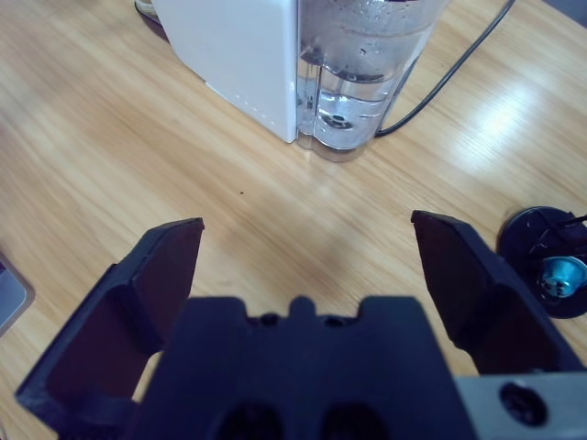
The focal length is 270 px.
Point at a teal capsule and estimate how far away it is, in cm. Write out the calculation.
Pixel: (559, 274)
Endpoints: (562, 257), (562, 298)
Span in pixels = 298 - 257 = 41 px
True span ≈ 3.5 cm
Depth = focal length * true span / span in pixels = 270 * 3.5 / 41 = 23.0 cm
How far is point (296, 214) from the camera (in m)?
0.273
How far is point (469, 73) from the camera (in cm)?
32.5
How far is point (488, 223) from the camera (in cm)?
27.6
